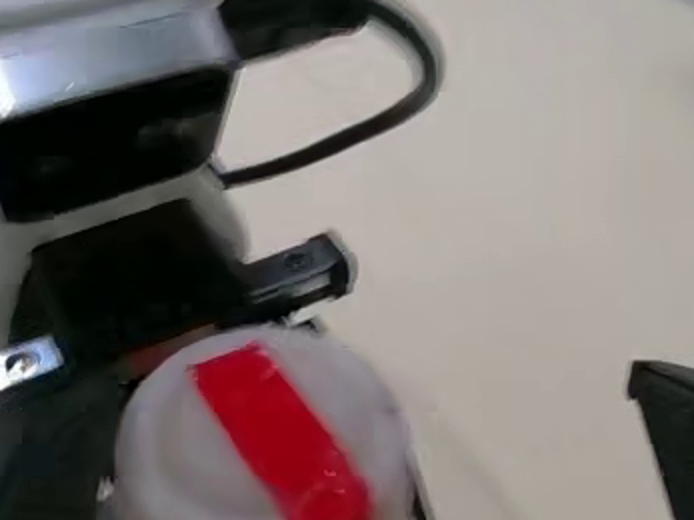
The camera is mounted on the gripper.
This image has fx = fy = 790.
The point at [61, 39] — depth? 0.116 metres
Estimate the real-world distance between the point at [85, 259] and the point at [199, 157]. 0.032 metres
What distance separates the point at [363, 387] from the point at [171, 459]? 0.028 metres
